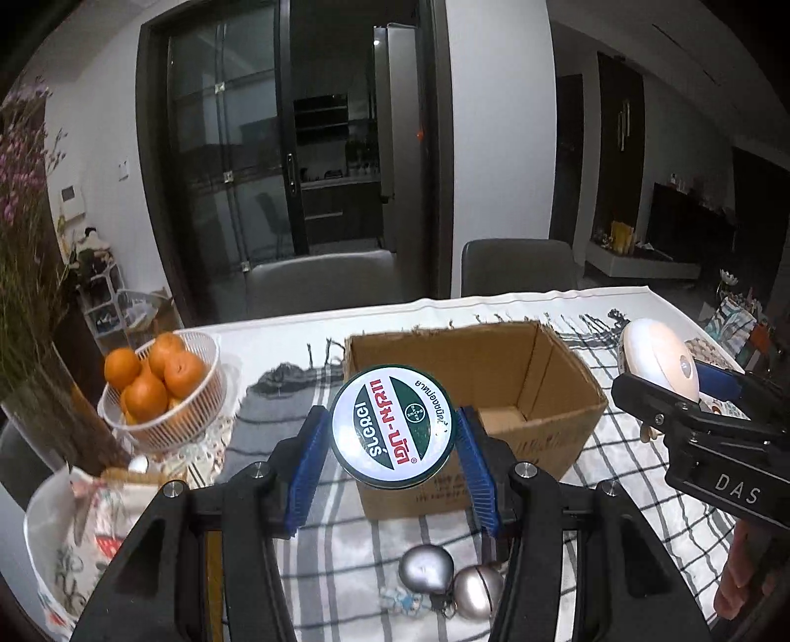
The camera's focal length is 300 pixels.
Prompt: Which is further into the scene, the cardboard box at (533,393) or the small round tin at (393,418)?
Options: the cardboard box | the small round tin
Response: the cardboard box

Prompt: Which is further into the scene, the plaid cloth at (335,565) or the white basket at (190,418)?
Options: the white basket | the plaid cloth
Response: the white basket

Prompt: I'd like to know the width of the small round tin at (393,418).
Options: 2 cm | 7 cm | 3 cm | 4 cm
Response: 4 cm

